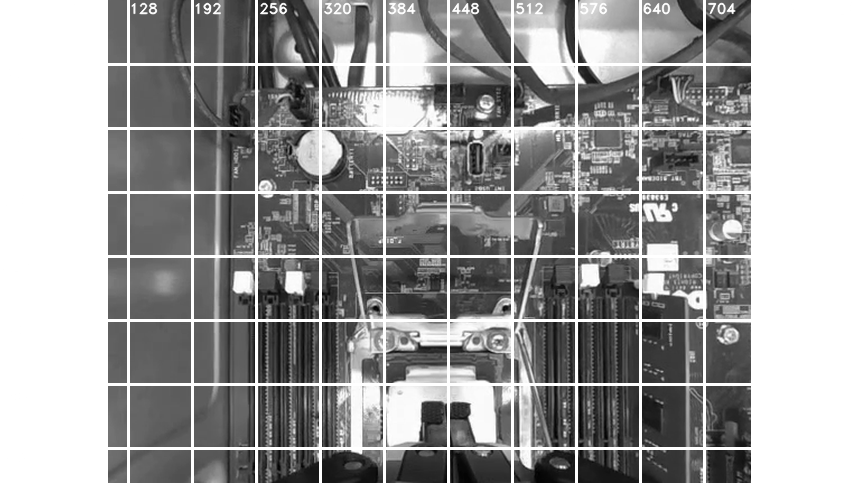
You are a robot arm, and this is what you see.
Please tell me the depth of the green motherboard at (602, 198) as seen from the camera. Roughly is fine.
19 centimetres.
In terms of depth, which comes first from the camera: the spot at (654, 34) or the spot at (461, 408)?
The spot at (461, 408).
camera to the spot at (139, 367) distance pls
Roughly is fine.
13 centimetres.
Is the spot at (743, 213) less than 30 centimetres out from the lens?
Yes.
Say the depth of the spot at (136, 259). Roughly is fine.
13 centimetres.
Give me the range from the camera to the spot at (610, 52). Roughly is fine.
21 centimetres.
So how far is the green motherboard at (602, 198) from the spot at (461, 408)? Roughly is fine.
11 centimetres.
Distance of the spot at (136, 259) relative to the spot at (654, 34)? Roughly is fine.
23 centimetres.
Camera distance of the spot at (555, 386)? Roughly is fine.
18 centimetres.
